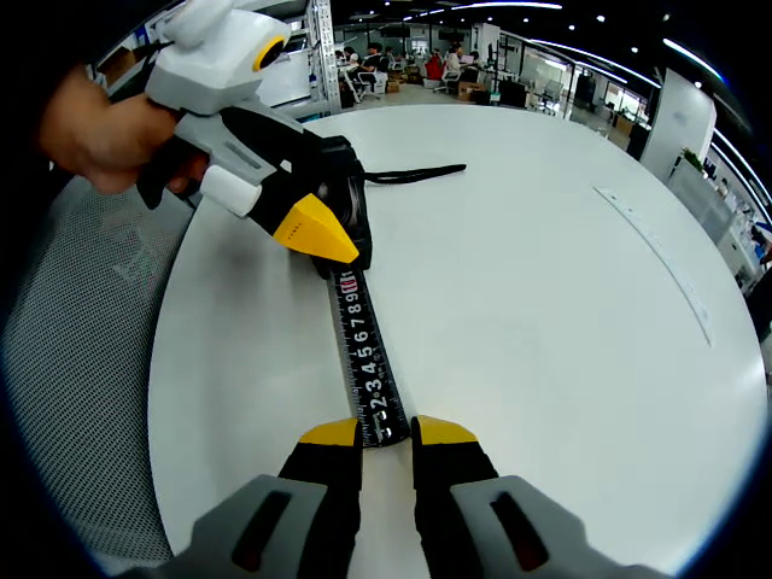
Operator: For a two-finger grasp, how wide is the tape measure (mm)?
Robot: 23 millimeters
